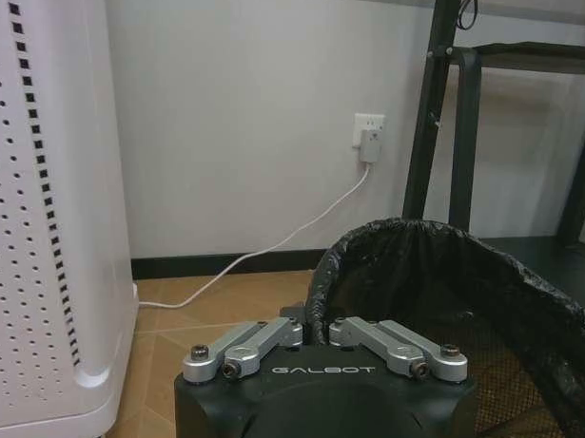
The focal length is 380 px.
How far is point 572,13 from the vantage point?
1.025 m

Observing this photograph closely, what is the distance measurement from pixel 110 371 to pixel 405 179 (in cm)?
87.1

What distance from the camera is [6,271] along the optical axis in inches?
14.69

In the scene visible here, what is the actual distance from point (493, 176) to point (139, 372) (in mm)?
1086

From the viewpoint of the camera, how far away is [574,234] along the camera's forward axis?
3.604ft

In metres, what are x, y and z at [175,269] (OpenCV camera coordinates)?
(-0.309, 0.134, 0.984)

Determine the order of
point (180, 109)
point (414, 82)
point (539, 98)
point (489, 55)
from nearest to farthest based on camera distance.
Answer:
point (489, 55) → point (180, 109) → point (414, 82) → point (539, 98)

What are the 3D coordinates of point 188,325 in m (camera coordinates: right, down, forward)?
(-0.224, 0.231, 0.801)

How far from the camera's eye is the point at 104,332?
1.513ft

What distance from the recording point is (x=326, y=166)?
1.002 metres

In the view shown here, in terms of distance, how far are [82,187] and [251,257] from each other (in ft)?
2.155

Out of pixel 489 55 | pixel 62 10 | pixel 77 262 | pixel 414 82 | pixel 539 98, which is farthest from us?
pixel 539 98

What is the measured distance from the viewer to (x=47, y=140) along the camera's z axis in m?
0.358

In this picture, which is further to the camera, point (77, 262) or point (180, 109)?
point (180, 109)

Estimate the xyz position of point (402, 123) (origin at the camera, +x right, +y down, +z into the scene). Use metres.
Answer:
(0.297, -0.258, 1.012)

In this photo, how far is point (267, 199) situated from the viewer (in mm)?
993

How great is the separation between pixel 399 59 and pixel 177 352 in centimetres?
85.9

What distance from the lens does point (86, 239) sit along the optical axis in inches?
16.19

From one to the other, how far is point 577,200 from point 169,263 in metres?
1.159

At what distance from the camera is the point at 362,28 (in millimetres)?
908

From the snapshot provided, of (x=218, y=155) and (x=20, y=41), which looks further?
(x=218, y=155)

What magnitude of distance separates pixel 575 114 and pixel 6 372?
1.469 metres
